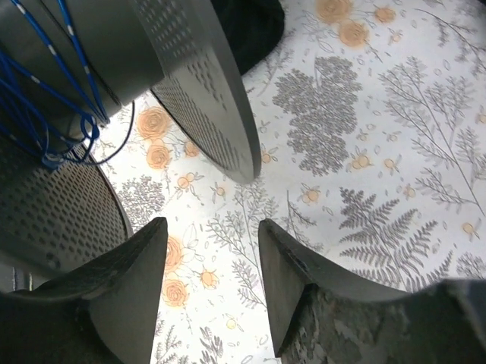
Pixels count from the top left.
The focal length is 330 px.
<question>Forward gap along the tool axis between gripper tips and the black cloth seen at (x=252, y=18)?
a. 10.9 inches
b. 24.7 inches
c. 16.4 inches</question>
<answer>a</answer>
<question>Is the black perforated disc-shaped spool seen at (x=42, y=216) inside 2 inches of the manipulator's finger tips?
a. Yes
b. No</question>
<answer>b</answer>
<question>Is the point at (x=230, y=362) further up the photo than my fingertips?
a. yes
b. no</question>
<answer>b</answer>
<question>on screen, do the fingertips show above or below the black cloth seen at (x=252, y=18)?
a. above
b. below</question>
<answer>b</answer>
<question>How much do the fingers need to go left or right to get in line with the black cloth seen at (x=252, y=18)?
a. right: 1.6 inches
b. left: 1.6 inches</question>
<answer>a</answer>
